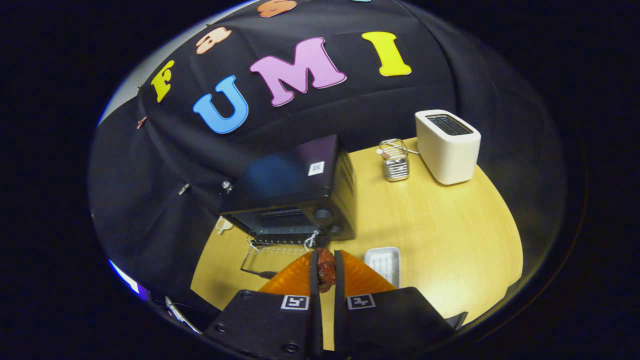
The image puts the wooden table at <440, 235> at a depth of 28 centimeters.
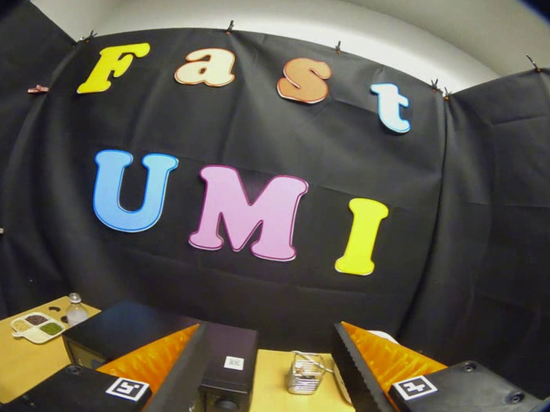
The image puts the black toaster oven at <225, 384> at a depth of 27 centimeters.
